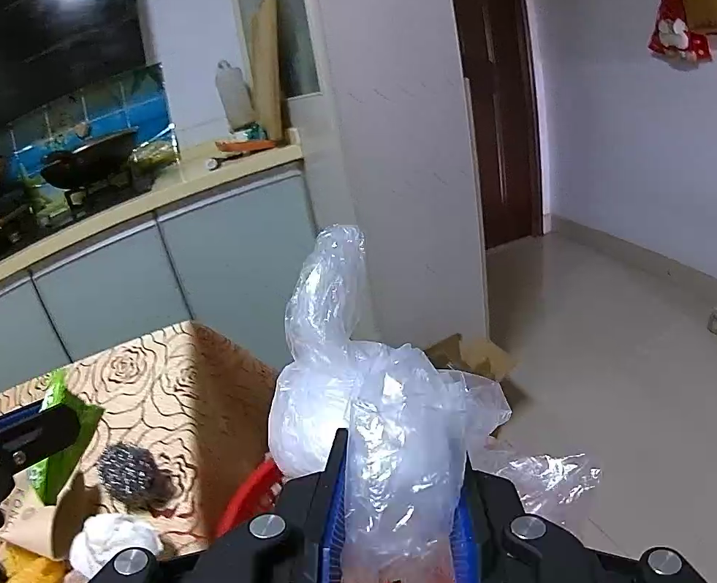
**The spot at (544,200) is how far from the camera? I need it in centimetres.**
Around 224.5 cm.

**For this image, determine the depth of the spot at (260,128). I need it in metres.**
Its depth is about 1.137 m.

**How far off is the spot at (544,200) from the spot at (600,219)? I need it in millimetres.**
Approximately 362 mm.

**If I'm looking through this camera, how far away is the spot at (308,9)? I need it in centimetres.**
Estimated at 73.6 cm.

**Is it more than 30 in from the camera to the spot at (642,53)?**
Yes

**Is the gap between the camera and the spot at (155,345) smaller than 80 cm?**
Yes

